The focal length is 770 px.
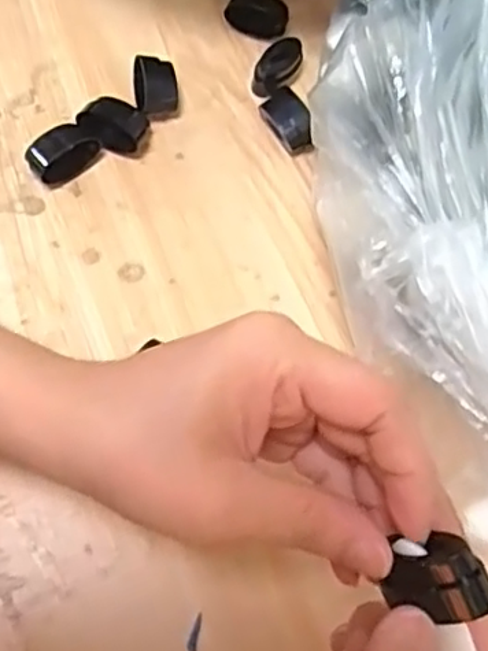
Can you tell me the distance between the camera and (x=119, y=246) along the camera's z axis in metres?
0.361

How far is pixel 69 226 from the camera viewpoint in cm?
36.0

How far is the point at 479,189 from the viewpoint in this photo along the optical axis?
0.873 ft

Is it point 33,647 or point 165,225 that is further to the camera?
point 165,225

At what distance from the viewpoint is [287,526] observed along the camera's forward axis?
0.225 m

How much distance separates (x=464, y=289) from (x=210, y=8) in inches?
10.42

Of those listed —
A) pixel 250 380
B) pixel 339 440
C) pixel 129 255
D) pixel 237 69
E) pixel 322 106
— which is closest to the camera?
pixel 250 380

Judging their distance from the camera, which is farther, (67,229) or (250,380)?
(67,229)

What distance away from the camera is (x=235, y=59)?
412 mm

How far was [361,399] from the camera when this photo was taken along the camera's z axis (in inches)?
8.59

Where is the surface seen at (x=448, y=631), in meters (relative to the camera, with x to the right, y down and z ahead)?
(0.056, 0.083, 0.223)

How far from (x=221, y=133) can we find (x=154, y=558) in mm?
209

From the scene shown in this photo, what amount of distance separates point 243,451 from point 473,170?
0.420 feet

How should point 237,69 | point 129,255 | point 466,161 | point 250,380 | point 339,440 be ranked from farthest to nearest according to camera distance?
point 237,69 → point 129,255 → point 466,161 → point 339,440 → point 250,380

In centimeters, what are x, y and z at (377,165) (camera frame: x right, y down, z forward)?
(4.9, -6.0, 28.1)

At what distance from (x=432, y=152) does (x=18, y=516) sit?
0.706ft

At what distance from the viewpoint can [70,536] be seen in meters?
0.315

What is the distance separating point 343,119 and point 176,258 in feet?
0.369

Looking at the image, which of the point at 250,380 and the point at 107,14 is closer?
the point at 250,380

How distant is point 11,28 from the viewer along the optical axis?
0.399 m

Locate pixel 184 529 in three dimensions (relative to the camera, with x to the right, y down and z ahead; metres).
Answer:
(-0.017, 0.058, 0.227)

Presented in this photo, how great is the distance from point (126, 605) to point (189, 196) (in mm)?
186

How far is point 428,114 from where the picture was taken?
27.8 centimetres
